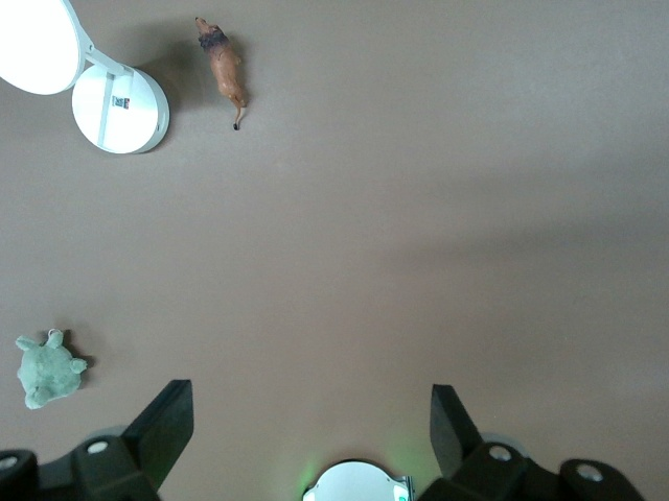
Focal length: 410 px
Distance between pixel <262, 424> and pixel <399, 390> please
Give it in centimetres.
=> 24.4
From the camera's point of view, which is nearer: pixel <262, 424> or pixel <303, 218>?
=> pixel <303, 218>
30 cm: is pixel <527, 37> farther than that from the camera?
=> Yep.
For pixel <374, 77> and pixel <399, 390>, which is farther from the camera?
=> pixel <399, 390>
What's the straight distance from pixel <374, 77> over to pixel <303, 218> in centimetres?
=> 22.1
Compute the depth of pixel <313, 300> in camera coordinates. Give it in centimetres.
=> 63.8
